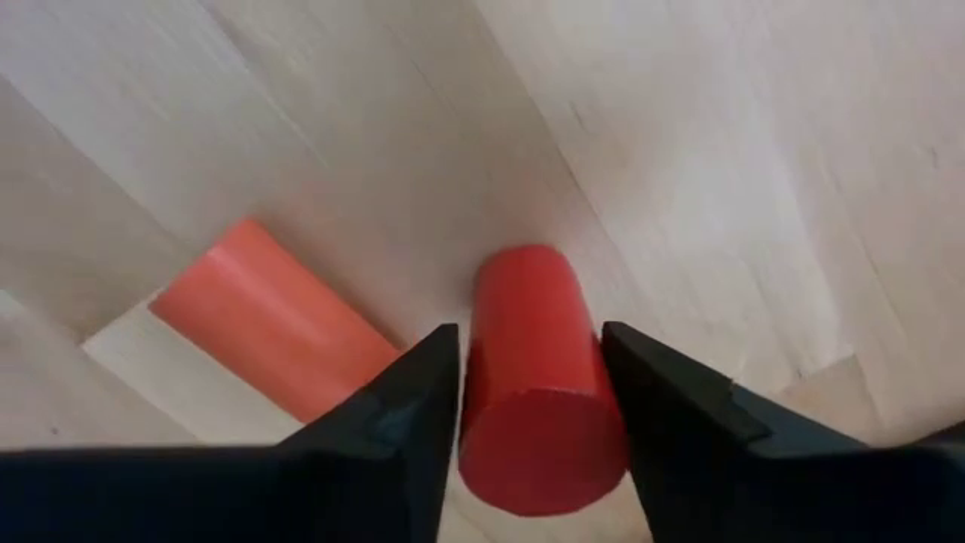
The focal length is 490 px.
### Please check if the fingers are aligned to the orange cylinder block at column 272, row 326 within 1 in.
no

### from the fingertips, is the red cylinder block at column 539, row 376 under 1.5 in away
yes

